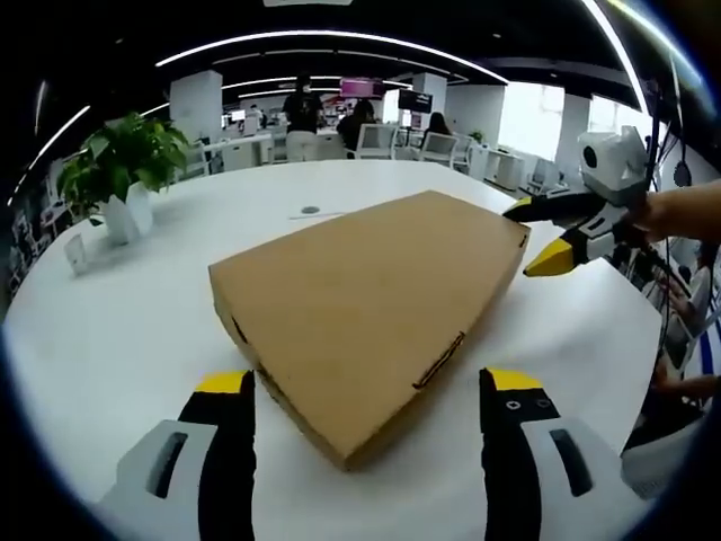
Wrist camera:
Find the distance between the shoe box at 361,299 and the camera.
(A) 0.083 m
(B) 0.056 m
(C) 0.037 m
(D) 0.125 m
(D) 0.125 m
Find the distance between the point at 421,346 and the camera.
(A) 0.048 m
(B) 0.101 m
(B) 0.101 m
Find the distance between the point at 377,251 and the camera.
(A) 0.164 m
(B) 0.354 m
(A) 0.164 m
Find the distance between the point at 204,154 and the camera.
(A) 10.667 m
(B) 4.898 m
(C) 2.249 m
(C) 2.249 m
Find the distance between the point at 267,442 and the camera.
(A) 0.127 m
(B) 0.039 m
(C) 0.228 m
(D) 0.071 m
(A) 0.127 m
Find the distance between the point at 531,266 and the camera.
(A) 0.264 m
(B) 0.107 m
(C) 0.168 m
(C) 0.168 m
